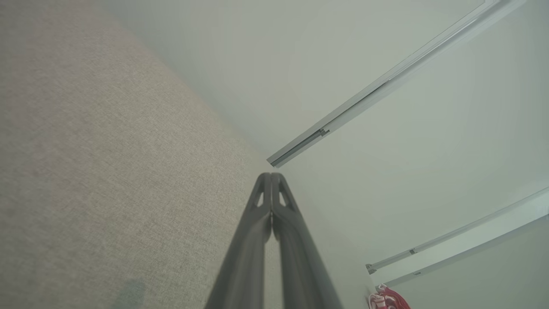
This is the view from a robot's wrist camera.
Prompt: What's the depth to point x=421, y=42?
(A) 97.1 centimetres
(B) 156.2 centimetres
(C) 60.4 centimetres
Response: C

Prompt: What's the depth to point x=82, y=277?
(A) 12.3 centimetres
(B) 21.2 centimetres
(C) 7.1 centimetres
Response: A

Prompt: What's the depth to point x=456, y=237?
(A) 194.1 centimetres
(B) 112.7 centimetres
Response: B

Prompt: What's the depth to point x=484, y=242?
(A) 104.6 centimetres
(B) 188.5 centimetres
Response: A

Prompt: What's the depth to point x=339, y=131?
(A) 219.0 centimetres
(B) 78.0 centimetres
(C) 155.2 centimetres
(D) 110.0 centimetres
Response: B

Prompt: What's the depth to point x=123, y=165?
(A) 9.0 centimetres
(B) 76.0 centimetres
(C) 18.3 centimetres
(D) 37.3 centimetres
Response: C

